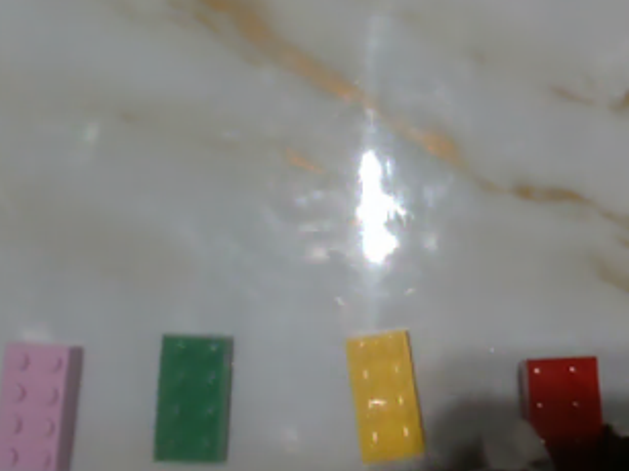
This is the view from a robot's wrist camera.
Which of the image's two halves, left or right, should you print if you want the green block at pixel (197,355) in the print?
Left
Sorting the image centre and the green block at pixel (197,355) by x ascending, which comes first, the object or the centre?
The object
